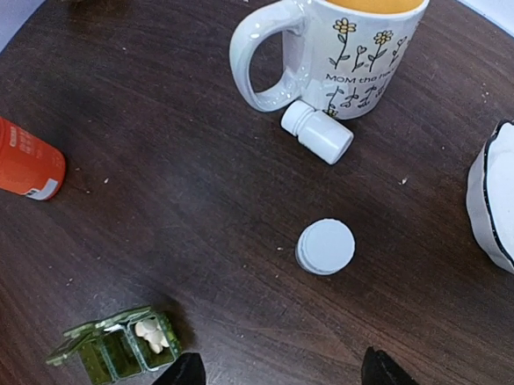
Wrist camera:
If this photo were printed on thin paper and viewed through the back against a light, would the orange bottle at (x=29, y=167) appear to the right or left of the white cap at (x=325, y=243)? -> Right.
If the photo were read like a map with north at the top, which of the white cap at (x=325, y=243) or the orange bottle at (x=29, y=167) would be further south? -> The white cap.
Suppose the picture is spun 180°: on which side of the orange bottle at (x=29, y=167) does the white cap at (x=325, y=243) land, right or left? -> Left.
